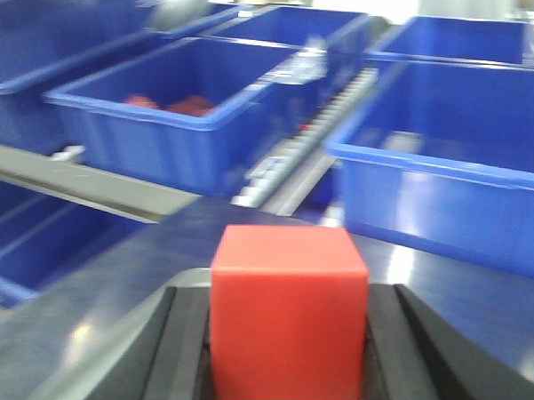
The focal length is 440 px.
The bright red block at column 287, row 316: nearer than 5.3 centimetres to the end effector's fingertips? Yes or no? yes
